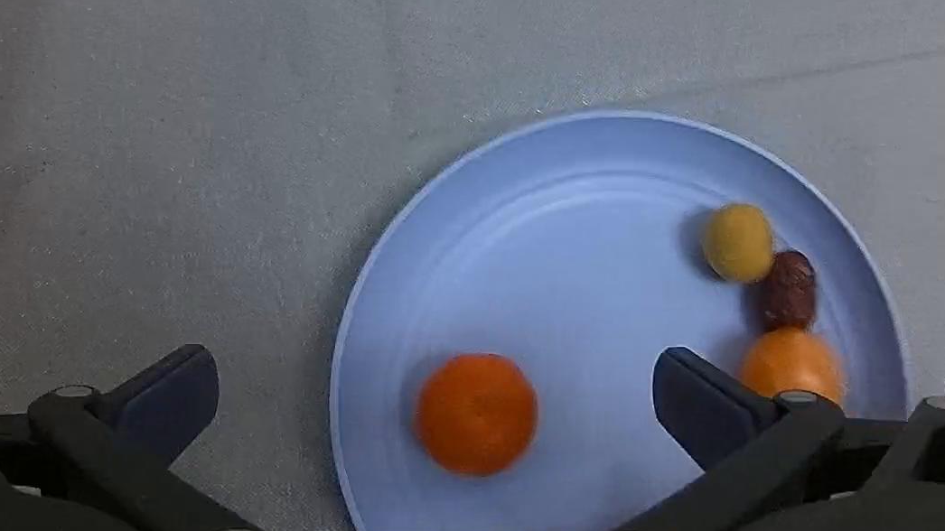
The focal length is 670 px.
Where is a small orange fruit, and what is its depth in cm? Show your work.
Pixel: (477, 408)
Edges: (428, 453), (524, 376)
Size in pixels = sqrt((524 - 428)**2 + (453 - 376)**2) = 123 px
Real size ~ 3.7 cm
Depth = focal length * real size / size in pixels = 670 * 3.7 / 123 = 20.2 cm
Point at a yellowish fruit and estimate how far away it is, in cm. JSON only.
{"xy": [738, 233], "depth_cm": 21.9}
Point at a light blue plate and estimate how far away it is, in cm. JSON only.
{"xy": [552, 249], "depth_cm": 23.3}
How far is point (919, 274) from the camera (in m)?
0.23
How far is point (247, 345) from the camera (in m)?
0.22
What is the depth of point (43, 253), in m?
0.21
